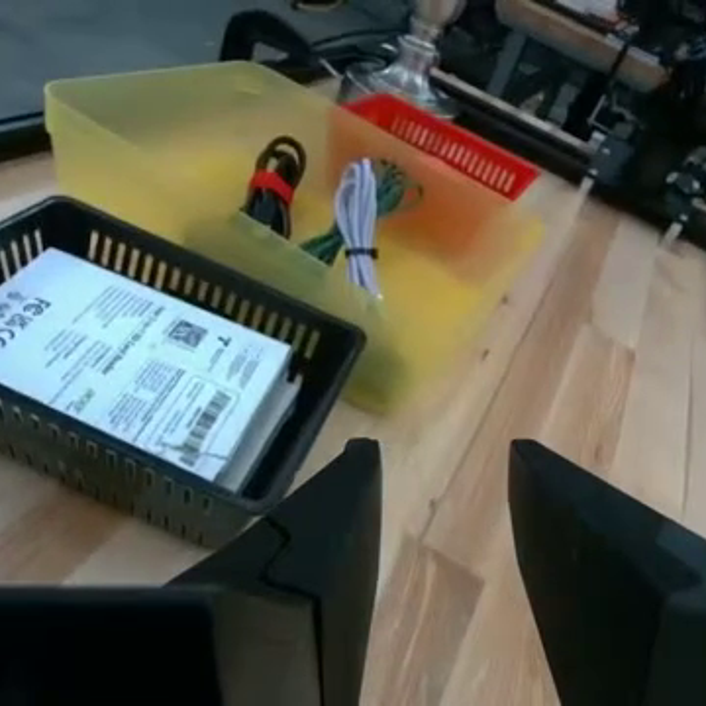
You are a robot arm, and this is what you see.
Question: What is the remaining forward travel for the fingers to reach the white labelled pack in cm? Round it.
Answer: 13

Question: What direction, left or right, puts the gripper in line with the white labelled pack?
Answer: left

